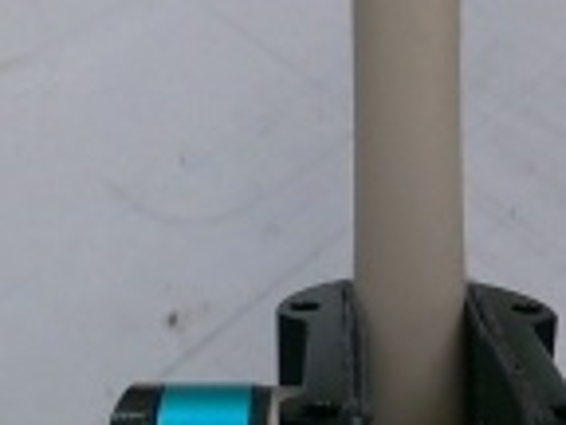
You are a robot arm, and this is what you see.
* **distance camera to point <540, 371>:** 3.2 inches
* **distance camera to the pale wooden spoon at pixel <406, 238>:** 3.6 inches
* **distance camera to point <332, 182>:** 10.5 inches
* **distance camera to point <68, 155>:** 10.8 inches
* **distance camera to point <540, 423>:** 2.8 inches
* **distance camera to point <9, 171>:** 10.7 inches
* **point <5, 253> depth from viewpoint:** 9.9 inches
